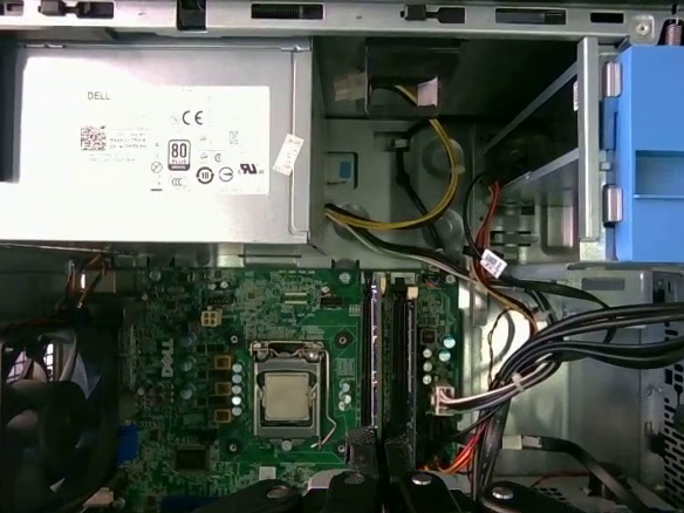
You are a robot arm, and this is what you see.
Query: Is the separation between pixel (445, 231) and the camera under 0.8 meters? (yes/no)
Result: yes
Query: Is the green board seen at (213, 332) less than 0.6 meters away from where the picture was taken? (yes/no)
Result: yes
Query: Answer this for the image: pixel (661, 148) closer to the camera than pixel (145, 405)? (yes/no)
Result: yes
